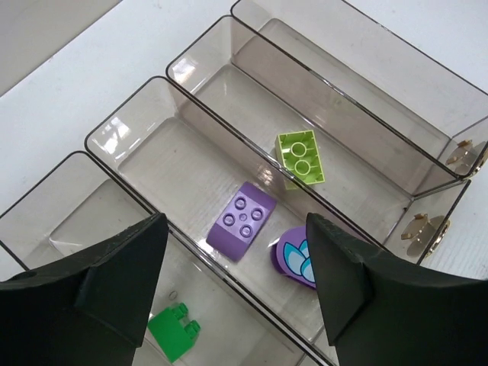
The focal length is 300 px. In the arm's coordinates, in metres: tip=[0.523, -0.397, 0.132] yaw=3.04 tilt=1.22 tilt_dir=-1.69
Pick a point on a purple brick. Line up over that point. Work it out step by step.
Purple brick: pixel (244, 220)
Spot straight below the gripper: (234, 244)
Error right in the image ≈ 0.007 m
Error up in the image ≈ 0.018 m
Image right, in the arm's axes = (cos(yaw), sin(yaw)) = (cos(3.04), sin(3.04)) = (-0.995, 0.101)
Image up, in the arm's axes = (-sin(yaw), cos(yaw)) = (-0.101, -0.995)
Move = error right * image right + error up * image up = 0.007 * (-0.995, 0.101) + 0.018 * (-0.101, -0.995) = (-0.009, -0.017) m
Goal = tip + move = (0.523, -0.397) + (-0.009, -0.017) = (0.514, -0.414) m
Length of the move = sqrt((-0.009)^2 + (-0.017)^2) = 0.019 m
Lined up before moving (within 0.02 m)? 0.019 < 0.02, so yes
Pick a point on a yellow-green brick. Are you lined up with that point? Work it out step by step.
Yellow-green brick: pixel (301, 155)
Spot straight below the gripper: (234, 244)
Error right in the image ≈ 0.056 m
Error up in the image ≈ 0.072 m
Image right, in the arm's axes = (cos(yaw), sin(yaw)) = (cos(3.04), sin(3.04)) = (-0.995, 0.101)
Image up, in the arm's axes = (-sin(yaw), cos(yaw)) = (-0.101, -0.995)
Move = error right * image right + error up * image up = 0.056 * (-0.995, 0.101) + 0.072 * (-0.101, -0.995) = (-0.063, -0.066) m
Goal = tip + move = (0.523, -0.397) + (-0.063, -0.066) = (0.460, -0.463) m
Length of the move = sqrt((-0.063)^2 + (-0.066)^2) = 0.091 m
Lined up (within 0.02 m)? 0.091 >= 0.02, so no
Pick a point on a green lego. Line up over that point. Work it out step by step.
Green lego: pixel (178, 330)
Spot straight below the gripper: (234, 244)
Error right in the image ≈ -0.038 m
Error up in the image ≈ -0.060 m
Image right, in the arm's axes = (cos(yaw), sin(yaw)) = (cos(3.04), sin(3.04)) = (-0.995, 0.101)
Image up, in the arm's axes = (-sin(yaw), cos(yaw)) = (-0.101, -0.995)
Move = error right * image right + error up * image up = -0.038 * (-0.995, 0.101) + (-0.060) * (-0.101, -0.995) = (0.044, 0.056) m
Goal = tip + move = (0.523, -0.397) + (0.044, 0.056) = (0.567, -0.341) m
Length of the move = sqrt(0.044^2 + 0.056^2) = 0.071 m
Lined up before moving (within 0.02 m)? 0.071 >= 0.02, so no
